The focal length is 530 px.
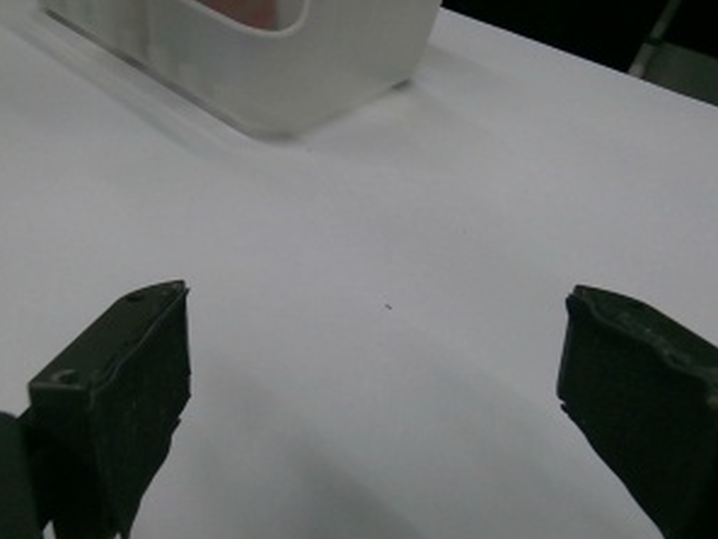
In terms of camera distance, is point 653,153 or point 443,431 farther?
point 653,153

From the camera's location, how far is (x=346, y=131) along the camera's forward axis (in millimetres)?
267

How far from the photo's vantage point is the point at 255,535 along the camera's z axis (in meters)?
0.12

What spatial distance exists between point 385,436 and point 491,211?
0.412ft

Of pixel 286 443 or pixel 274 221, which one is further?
pixel 274 221

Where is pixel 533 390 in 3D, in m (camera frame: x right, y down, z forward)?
(0.054, 0.038, 0.169)

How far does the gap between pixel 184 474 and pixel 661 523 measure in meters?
0.10

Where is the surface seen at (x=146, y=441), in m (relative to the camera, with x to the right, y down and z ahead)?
(-0.031, 0.025, 0.075)

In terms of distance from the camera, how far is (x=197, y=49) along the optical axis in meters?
0.23

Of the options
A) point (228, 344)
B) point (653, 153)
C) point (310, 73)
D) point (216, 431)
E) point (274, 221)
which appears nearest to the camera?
point (216, 431)

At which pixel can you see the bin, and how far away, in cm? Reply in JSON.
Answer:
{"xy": [271, 66], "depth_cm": 21.7}

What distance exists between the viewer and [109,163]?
0.714 ft

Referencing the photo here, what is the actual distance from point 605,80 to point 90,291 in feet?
1.16

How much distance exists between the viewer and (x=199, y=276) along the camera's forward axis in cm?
18.1

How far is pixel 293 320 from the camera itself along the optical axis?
0.17 metres

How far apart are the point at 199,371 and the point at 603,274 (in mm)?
161

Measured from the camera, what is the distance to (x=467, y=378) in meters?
0.17

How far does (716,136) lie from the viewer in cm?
33.1
